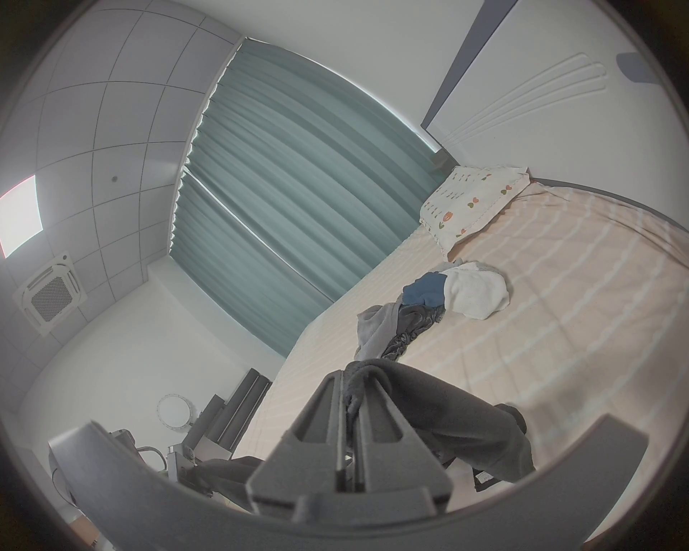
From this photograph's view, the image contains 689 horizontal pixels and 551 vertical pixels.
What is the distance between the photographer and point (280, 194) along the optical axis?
1620 millimetres

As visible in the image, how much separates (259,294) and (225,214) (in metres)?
1.082

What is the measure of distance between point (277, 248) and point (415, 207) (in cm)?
141.4

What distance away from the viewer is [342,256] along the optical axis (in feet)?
5.881

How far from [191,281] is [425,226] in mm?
3432

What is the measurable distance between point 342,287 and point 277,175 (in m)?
1.278

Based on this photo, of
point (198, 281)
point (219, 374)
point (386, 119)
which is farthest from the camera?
point (198, 281)

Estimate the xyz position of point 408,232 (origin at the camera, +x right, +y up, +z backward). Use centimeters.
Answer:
(56.3, 37.6, -155.7)

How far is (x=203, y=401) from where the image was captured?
1.864 m

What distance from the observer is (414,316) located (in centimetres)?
50.5

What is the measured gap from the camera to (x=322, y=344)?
113.2cm

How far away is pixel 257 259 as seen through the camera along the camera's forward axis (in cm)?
204.8

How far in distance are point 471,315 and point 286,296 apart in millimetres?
2096

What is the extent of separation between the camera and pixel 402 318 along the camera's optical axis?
51.1 cm

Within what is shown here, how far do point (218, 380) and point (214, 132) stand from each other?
3.153 metres

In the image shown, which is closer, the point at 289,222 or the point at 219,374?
the point at 289,222

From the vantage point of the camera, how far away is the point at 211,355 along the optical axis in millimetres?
2266

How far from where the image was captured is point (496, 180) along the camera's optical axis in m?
0.496

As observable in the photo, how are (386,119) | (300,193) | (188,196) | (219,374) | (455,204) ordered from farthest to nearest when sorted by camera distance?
(219,374) → (188,196) → (300,193) → (386,119) → (455,204)

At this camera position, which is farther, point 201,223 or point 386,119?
point 201,223

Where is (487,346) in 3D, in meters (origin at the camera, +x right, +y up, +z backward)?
(0.287, -0.143, -0.302)

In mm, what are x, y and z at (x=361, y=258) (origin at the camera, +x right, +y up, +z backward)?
(164, 163, -1760)

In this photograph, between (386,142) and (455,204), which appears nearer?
(455,204)
